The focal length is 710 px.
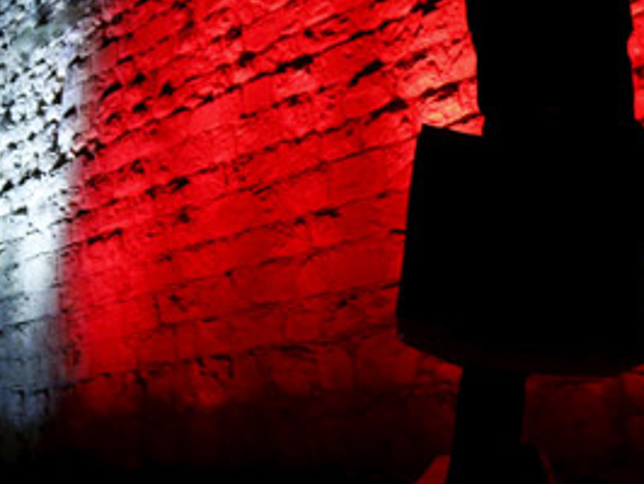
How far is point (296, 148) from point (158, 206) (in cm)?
114

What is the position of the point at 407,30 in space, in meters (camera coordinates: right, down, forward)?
(0.42, -1.05, 3.38)

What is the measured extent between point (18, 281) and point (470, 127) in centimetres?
368

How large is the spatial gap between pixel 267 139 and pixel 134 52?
60.3 inches

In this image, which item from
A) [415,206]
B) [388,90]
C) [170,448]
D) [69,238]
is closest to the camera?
[415,206]

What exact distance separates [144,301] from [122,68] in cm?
165

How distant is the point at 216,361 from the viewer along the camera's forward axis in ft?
13.0

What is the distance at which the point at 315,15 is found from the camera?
377 centimetres

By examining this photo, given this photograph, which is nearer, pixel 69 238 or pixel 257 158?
pixel 257 158

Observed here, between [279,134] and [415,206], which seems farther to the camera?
[279,134]

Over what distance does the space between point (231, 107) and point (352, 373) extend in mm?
1695

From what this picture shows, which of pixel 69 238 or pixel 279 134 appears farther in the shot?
pixel 69 238

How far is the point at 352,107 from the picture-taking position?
3.56 m

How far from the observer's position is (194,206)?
166 inches

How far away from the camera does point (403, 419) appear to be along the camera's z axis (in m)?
3.23

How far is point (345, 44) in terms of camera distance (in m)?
3.63

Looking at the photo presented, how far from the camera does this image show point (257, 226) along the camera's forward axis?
12.7 ft

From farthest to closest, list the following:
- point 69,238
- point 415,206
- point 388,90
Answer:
1. point 69,238
2. point 388,90
3. point 415,206

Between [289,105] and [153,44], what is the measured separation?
1.41m

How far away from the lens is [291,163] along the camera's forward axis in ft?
12.4

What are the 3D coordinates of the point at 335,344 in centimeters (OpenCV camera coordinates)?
(6, 45, 348)

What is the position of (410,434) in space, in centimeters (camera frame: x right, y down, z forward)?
(37, 78, 320)

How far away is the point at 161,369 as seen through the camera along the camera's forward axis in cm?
424
